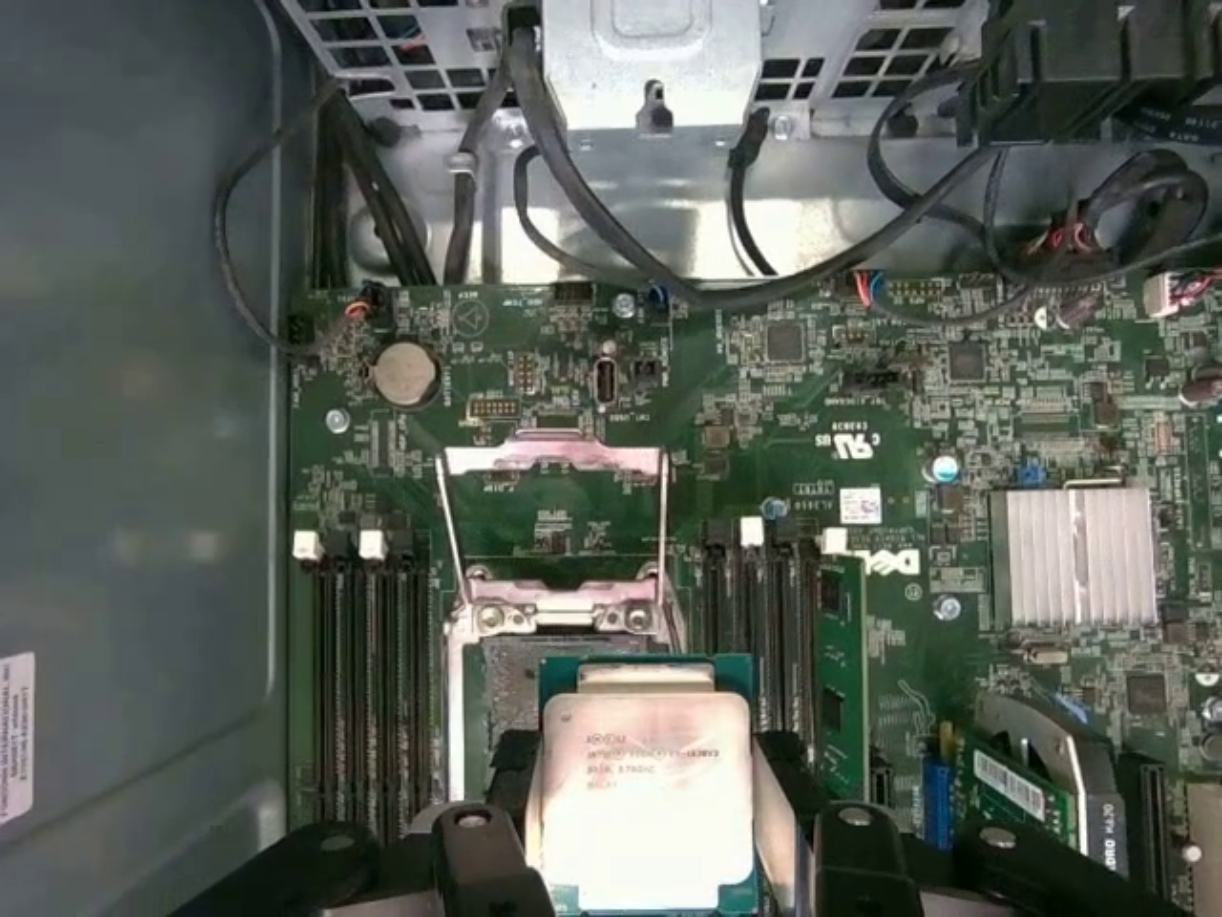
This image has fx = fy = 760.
For a narrow frame that holds only half the photo, right or left, which half should go in so the silver heat sink at (1070, 554) is excluded?
left
Tapping the silver heat sink at (1070, 554) on its left edge sends it which way, away from the centre or toward the centre of the image?
away from the centre
